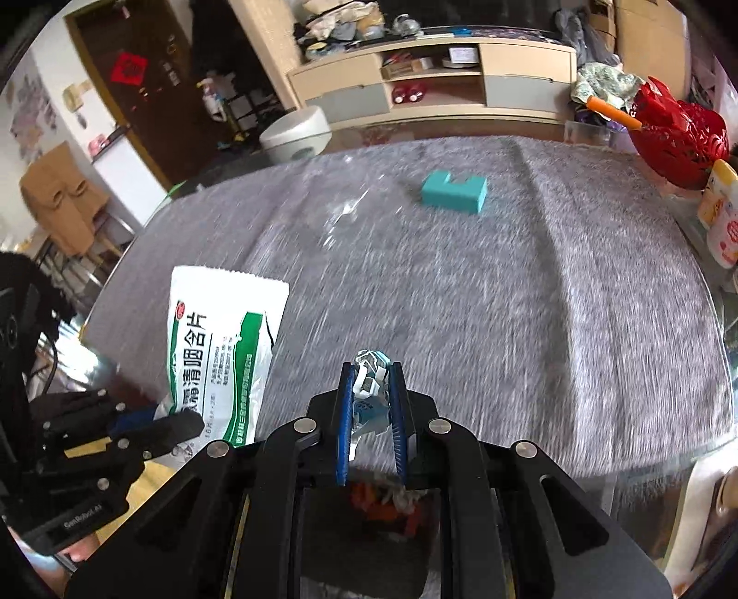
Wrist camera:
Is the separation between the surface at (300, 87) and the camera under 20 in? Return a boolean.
False
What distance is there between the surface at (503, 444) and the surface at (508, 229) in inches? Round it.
7
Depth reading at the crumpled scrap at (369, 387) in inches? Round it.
5
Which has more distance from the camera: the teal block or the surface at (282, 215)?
surface at (282, 215)
